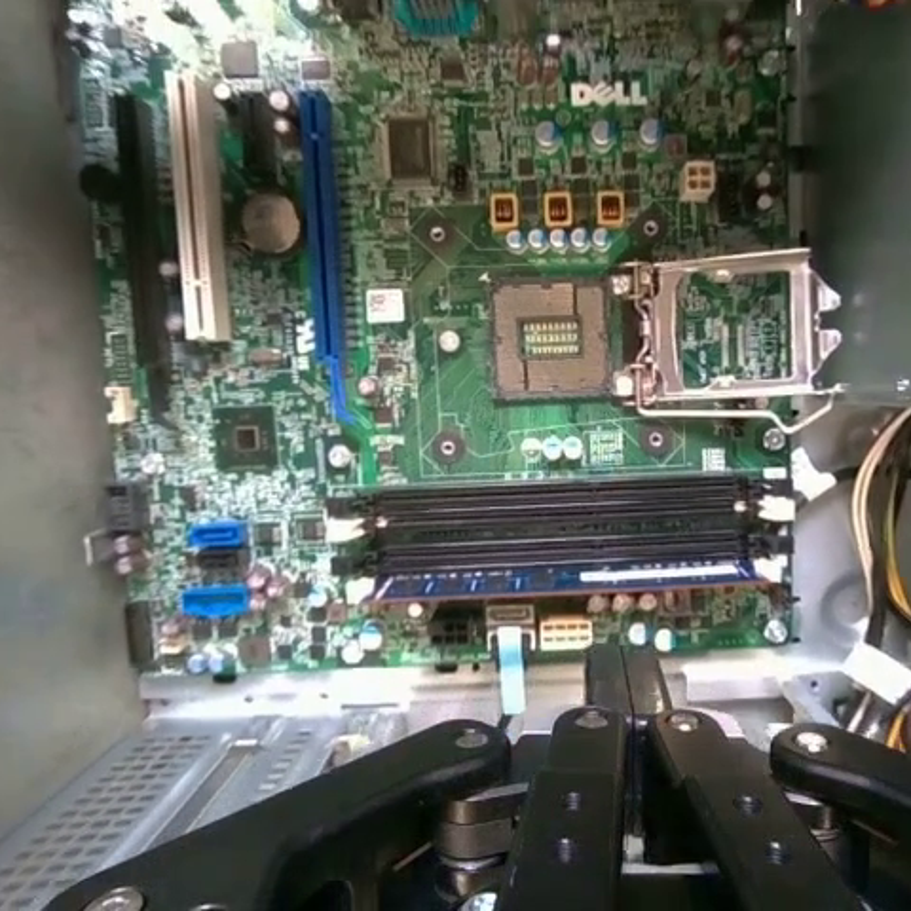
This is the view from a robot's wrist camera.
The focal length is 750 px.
Vertical direction in the photo, the ram at (566, 570) to the motherboard at (528, 247): up.
The position of the processor socket at (549, 340), relative to the ram at (566, 570) in the camera's left/right, up/down and forward/back directions, is 0.6 cm left, 8.2 cm up and 0.3 cm forward.
